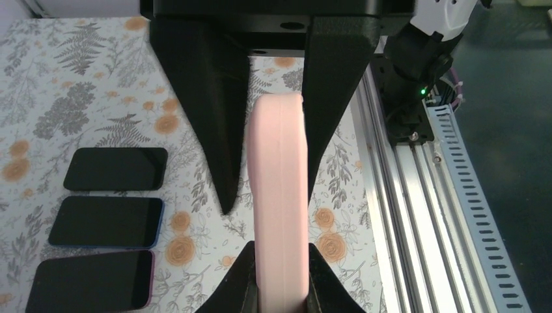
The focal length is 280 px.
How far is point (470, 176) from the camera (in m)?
0.422
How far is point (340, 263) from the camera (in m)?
0.369
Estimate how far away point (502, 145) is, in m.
0.449
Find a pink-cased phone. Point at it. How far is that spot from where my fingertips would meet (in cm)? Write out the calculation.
Where the fingertips would meet: at (282, 257), depth ≈ 9.5 cm
Pink-cased phone: at (276, 139), depth ≈ 5.9 cm
Forward = object depth - fingertip depth = 5.9 - 9.5 = -3.6 cm
Right of the fingertips ≈ -0.2 cm
Down from the fingertips ≈ -3.8 cm
Distance = √(forward² + right² + down²) = √((-3.6)² + (-0.2)² + (-3.8)²) = 5.2 cm
